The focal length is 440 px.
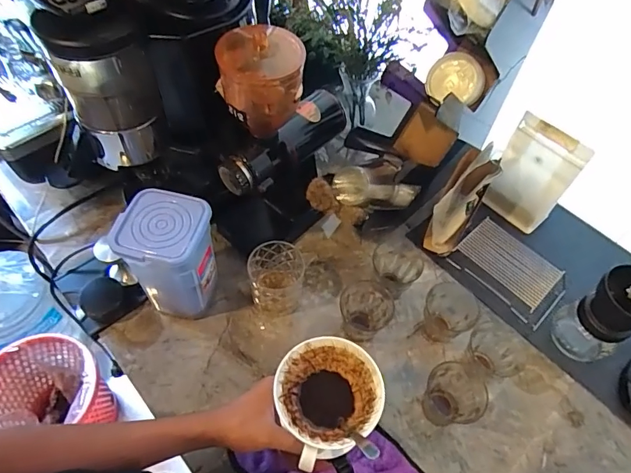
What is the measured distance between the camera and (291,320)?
2.324ft

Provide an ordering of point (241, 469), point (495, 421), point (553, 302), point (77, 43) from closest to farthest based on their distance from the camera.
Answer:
point (77, 43)
point (241, 469)
point (495, 421)
point (553, 302)

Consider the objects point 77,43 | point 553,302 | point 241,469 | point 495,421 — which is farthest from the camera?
point 553,302

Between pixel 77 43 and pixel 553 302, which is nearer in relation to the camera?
pixel 77 43

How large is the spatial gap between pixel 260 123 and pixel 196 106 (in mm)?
199

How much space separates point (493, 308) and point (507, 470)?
0.240 metres

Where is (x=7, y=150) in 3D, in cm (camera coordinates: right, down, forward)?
(-43.7, -12.2, 62.8)

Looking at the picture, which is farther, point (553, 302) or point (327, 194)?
point (553, 302)

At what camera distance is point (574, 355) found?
2.290ft

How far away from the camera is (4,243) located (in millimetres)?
1627

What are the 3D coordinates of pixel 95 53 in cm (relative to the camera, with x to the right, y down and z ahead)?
(-24.7, -20.5, 49.7)

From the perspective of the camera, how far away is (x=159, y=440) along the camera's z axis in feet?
1.598

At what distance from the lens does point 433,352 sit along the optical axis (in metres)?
0.693

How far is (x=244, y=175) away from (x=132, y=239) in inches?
6.66

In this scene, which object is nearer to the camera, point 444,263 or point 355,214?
point 355,214

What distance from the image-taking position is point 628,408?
65.4cm

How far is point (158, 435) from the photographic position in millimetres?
487

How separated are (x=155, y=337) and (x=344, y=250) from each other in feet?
1.109

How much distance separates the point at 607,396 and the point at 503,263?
0.244 m

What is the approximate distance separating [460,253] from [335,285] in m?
0.219

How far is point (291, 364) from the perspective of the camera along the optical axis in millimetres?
484

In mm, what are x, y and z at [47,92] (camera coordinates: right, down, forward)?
(-395, -212, 652)

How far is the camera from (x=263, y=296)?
0.642 m
